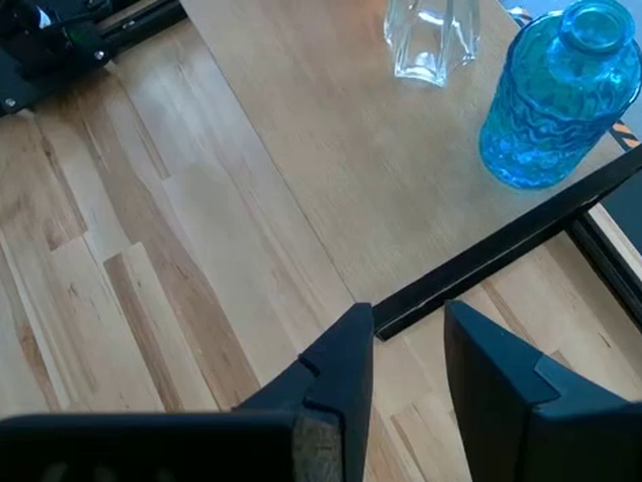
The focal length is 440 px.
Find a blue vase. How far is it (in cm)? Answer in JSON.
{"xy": [573, 69], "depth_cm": 19.0}
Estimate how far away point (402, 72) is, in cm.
30.6
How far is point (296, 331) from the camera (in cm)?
41.5
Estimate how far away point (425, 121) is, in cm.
29.7
